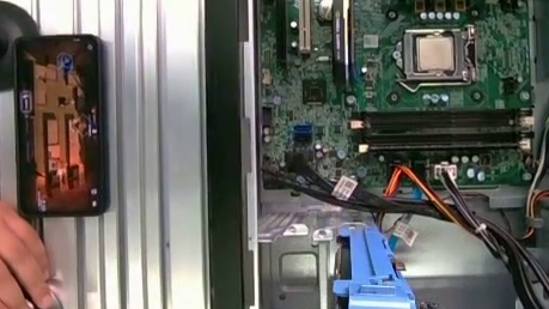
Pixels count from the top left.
distance from camera to the phone? A rough figure will do.
43 centimetres
Estimate the physical length of the phone from the picture. A rough figure will do.
16 centimetres
How wide does the hand have to open to take the phone? A rough figure will do.
8 centimetres
Camera-to-motherboard range? A rough figure will do.
42 centimetres
